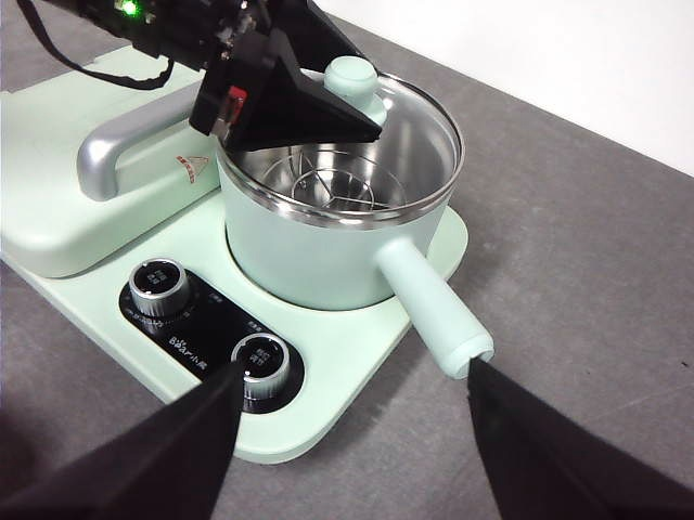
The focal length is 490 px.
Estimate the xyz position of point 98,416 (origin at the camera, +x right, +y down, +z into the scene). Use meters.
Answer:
(-0.167, 0.103, 0.318)

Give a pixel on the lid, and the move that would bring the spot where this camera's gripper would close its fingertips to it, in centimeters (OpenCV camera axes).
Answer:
[418,108], offset (4.2, -13.3, 21.3)

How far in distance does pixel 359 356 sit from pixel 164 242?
0.529 ft

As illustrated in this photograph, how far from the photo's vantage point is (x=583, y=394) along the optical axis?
0.380 m

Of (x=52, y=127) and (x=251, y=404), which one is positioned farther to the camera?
(x=52, y=127)

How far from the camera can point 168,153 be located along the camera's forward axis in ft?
1.146

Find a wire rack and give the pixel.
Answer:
[331,190]

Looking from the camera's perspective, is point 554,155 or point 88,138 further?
point 554,155

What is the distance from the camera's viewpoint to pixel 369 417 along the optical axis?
0.344 meters

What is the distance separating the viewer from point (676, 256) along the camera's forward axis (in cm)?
49.9

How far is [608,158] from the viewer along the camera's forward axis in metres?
0.599

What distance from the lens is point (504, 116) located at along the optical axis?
63.2cm

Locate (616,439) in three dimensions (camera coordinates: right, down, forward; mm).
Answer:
(191, 133, 359)

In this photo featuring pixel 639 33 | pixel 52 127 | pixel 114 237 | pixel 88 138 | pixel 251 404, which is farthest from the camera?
pixel 639 33

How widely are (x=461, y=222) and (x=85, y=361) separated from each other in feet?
0.991

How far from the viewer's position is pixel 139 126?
315 millimetres

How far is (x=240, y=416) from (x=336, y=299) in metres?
0.207

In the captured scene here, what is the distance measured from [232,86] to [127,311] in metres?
0.157

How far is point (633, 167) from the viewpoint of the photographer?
1.948ft
